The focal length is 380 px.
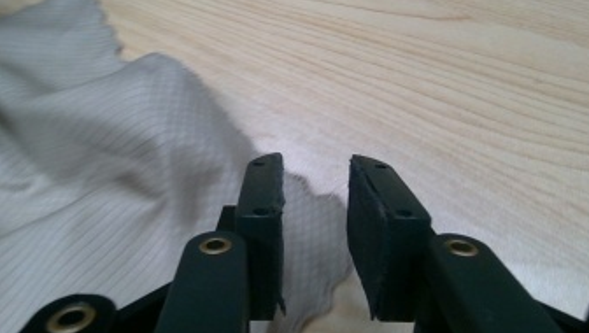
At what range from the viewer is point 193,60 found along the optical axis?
0.17 meters

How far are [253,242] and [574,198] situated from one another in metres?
0.12

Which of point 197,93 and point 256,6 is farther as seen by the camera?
point 256,6

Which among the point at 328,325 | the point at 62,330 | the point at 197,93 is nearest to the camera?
the point at 62,330

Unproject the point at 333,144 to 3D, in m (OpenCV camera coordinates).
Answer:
(0.015, -0.008, 0.149)

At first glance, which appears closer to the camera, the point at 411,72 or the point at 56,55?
the point at 411,72

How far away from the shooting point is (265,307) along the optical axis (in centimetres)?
7.7

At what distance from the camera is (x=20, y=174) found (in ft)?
0.47

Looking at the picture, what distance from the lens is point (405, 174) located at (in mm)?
142

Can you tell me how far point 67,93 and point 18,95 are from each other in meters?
0.03

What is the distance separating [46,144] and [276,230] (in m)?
0.13

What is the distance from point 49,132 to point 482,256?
16.2 centimetres

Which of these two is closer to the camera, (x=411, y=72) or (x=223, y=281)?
(x=223, y=281)

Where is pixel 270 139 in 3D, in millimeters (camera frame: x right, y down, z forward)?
(-9, -11, 153)

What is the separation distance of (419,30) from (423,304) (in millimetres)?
138

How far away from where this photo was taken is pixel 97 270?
11.1cm

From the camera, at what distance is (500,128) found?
148 mm

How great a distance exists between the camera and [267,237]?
0.07 meters

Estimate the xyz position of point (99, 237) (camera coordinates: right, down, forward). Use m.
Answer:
(-0.061, 0.022, 0.117)

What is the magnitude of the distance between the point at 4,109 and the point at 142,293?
0.387 feet

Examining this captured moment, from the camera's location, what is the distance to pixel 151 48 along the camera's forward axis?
0.595 feet

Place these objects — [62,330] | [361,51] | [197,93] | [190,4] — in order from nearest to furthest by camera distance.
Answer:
[62,330] < [197,93] < [361,51] < [190,4]

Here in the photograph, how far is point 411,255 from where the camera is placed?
74 millimetres
